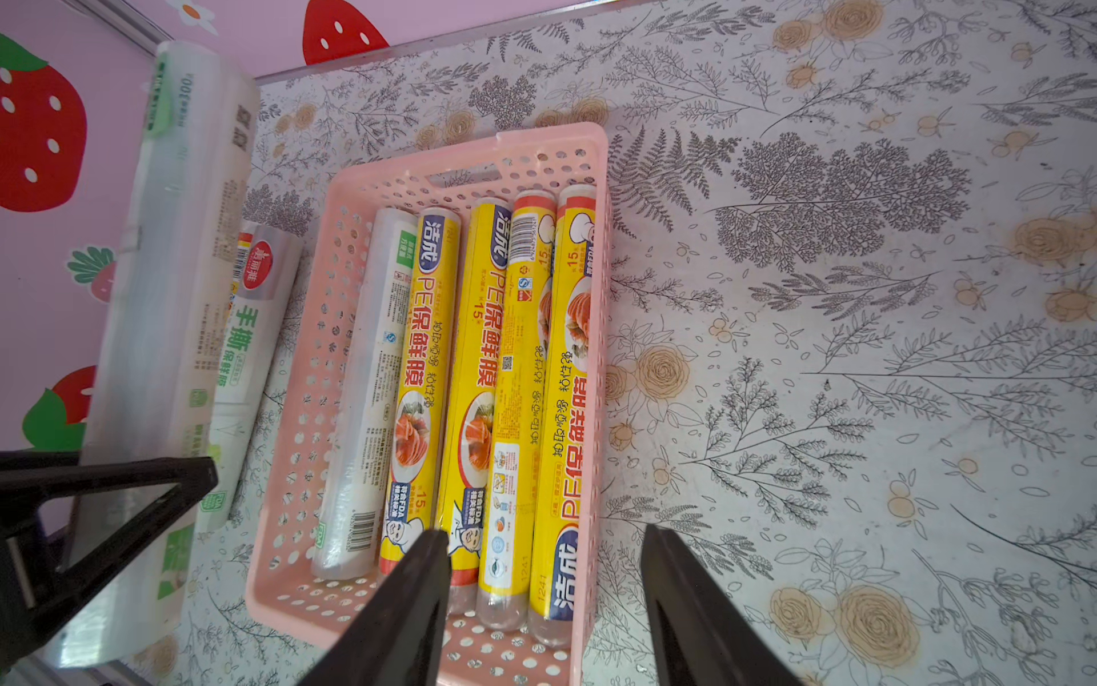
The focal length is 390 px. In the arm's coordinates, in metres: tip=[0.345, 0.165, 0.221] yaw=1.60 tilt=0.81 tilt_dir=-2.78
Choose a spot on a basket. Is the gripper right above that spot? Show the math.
Basket: pixel (308, 357)
Going straight down, the gripper lands at: (636, 494)
Offset right in the image ≈ -0.263 m
Offset up in the image ≈ 0.101 m
Image right, in the arm's axes = (cos(yaw), sin(yaw)) = (cos(1.60), sin(1.60)) = (-0.029, 1.000)
Image up, in the arm's axes = (-sin(yaw), cos(yaw)) = (-1.000, -0.029)
Move = offset right × image right + offset up × image up = -0.263 × (-0.029, 1.000) + 0.101 × (-1.000, -0.029) = (-0.093, -0.266) m
Goal = tip + move = (0.345, 0.165) + (-0.093, -0.266) = (0.252, -0.101) m
Distance to move = √((-0.093)² + (-0.266)²) = 0.282 m
Lined up (within 0.02 m)? 0.282 ≥ 0.02, so no
